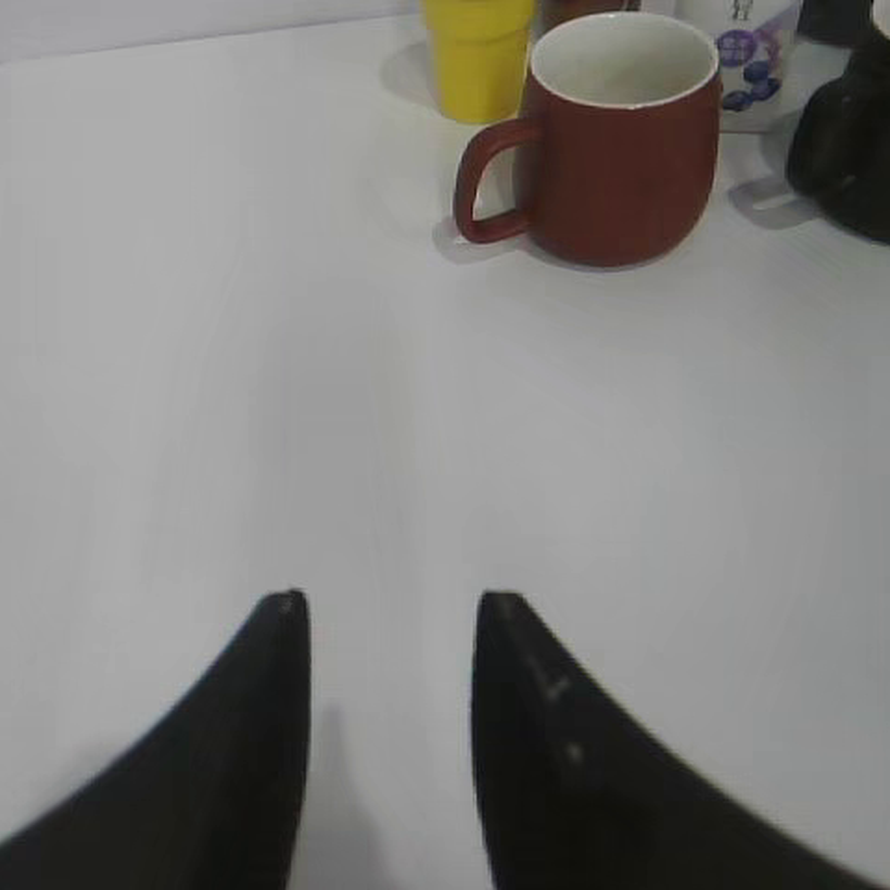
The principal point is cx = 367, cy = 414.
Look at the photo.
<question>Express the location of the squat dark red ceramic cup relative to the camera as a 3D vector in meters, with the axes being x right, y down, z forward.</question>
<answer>(0.097, -0.111, 0.364)</answer>
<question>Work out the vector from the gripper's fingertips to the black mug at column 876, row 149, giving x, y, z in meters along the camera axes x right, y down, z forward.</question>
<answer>(0.210, -0.147, 0.266)</answer>
